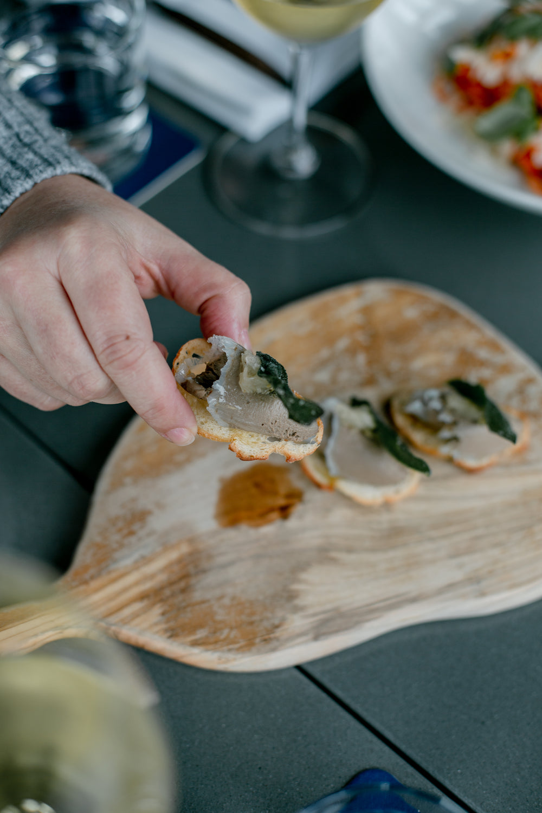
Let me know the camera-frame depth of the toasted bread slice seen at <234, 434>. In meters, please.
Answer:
0.321 meters
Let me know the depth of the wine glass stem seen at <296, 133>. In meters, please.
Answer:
0.448 meters
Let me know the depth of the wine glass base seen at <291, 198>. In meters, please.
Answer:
0.457 meters
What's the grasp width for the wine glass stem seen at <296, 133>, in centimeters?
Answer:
0.8 centimeters
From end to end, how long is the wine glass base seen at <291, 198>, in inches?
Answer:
3.2 inches
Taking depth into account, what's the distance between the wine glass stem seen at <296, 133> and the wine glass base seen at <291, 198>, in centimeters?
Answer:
3.0 centimeters
